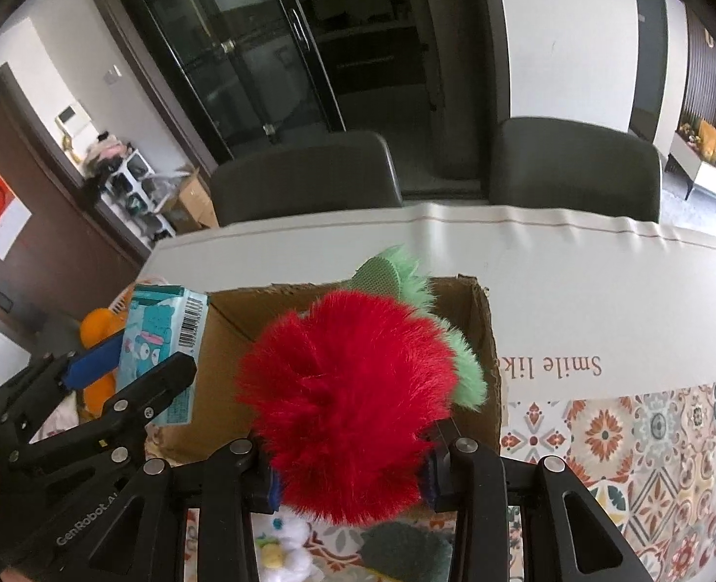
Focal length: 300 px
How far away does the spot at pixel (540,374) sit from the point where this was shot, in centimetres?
27.4 centimetres
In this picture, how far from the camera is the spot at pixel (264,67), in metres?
1.015 metres
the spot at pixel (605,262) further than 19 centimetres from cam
yes
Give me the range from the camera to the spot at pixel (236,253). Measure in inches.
20.1 inches
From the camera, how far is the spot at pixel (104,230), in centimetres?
140.4 centimetres
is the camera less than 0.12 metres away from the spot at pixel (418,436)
yes
